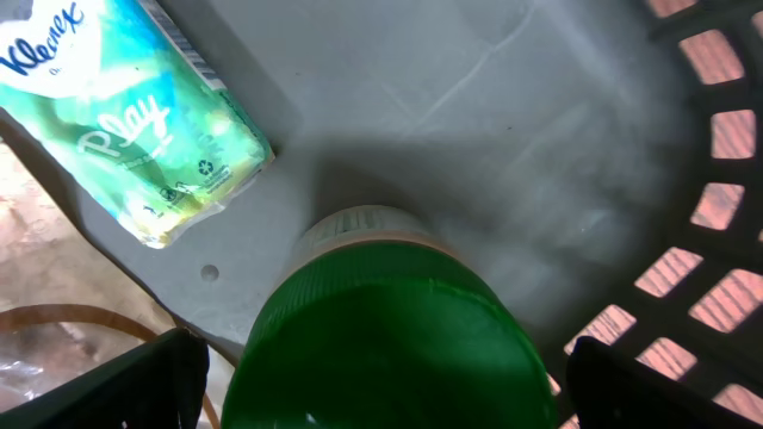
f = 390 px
(1) I need the distance between the fingertips and the printed barcode. Use a full sentence.
Solution: From the fingertips, the distance to the printed barcode comes to 12.1 cm.
(2) I need the distance between the fingertips and the mint-green packet. Use a full sentence.
Solution: From the fingertips, the distance to the mint-green packet comes to 10.8 cm.
